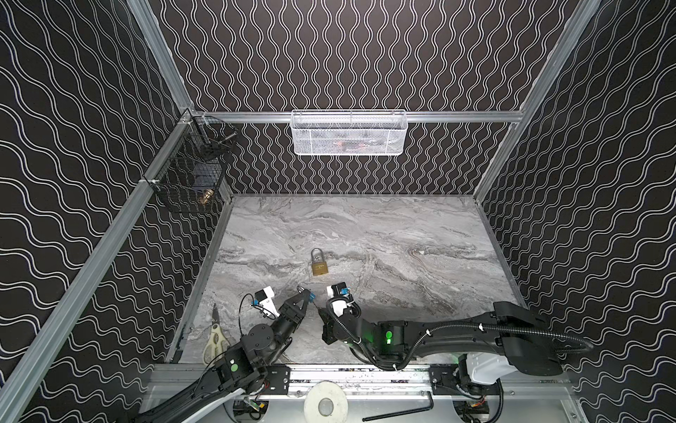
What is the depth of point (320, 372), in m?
0.78
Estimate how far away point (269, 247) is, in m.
1.06
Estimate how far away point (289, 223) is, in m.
1.13
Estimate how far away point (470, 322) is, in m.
0.48
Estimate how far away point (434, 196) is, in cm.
125.2
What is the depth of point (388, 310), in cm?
90.5
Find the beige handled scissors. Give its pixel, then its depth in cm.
(218, 343), 82.3 cm
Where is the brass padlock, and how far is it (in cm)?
(318, 267), 98.2 cm
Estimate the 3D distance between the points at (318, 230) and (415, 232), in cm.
41.0
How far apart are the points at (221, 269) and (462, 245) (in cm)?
94.9
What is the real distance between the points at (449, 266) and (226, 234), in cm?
90.1
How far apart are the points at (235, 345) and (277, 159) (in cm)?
75.0
